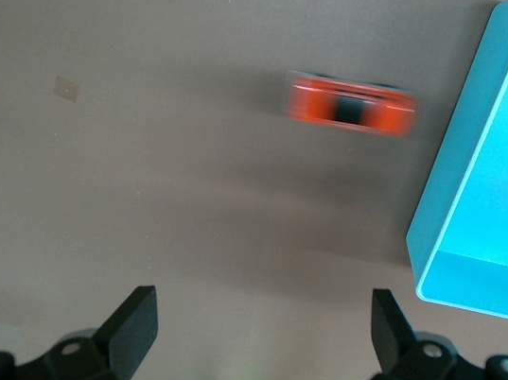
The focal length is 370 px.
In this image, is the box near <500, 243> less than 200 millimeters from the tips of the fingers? no
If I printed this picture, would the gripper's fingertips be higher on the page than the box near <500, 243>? no
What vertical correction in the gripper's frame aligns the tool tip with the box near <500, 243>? 78 millimeters down
